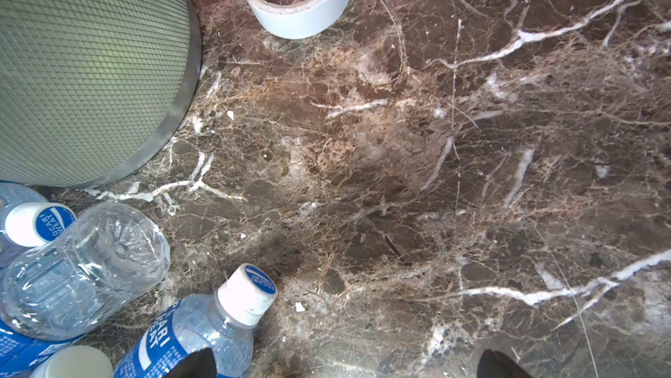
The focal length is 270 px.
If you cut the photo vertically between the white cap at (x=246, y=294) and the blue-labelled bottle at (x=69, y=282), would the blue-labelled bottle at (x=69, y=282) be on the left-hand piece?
yes
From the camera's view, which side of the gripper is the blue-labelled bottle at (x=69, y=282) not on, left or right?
right
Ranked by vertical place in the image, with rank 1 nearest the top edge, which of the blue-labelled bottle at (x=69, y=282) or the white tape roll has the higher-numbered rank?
the blue-labelled bottle
